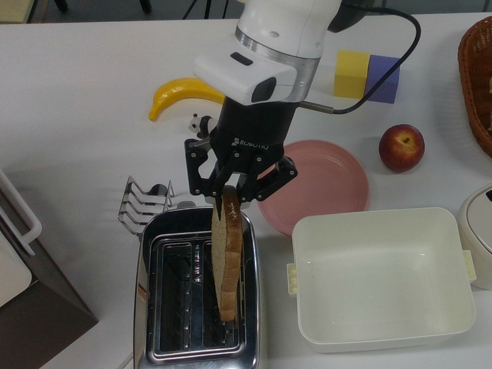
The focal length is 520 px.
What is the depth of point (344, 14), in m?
0.575
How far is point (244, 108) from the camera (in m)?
0.519
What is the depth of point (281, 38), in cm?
47.5
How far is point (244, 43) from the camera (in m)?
0.488
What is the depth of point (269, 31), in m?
0.474
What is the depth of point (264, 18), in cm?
47.2
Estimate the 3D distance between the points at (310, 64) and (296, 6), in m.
0.060
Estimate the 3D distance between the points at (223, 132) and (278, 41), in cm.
12.3
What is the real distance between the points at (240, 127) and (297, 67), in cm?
8.5
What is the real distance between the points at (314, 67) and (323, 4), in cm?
6.5
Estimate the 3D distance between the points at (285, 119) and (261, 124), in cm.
2.7
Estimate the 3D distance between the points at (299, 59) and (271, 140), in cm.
9.2
